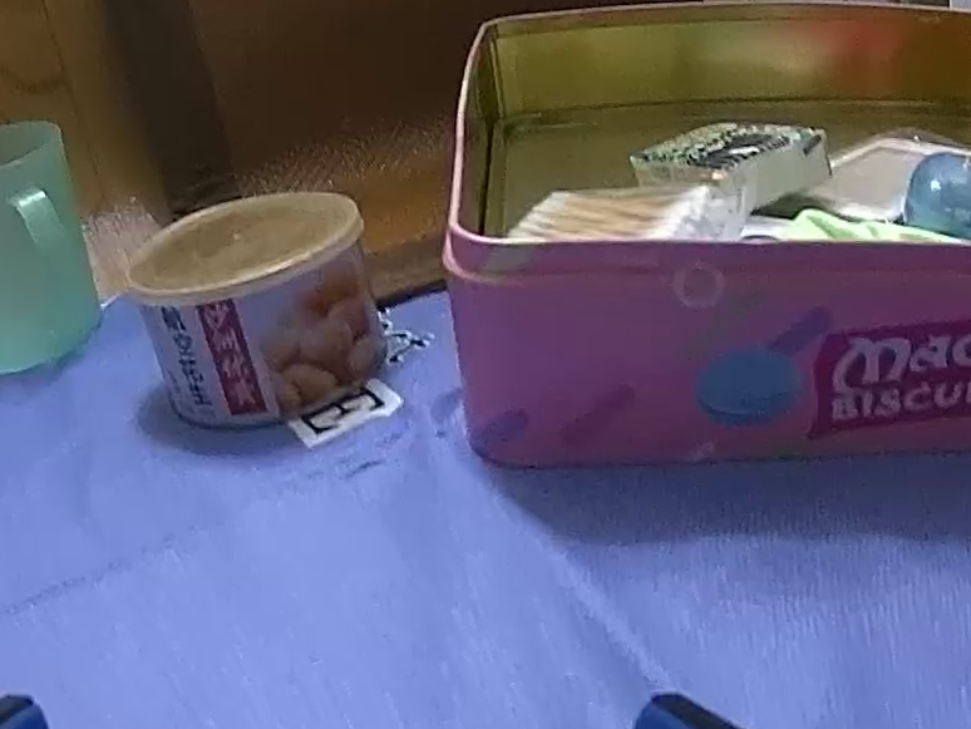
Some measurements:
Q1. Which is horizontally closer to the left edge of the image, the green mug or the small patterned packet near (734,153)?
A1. the green mug

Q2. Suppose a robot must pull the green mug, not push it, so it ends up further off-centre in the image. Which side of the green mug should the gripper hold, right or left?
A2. left

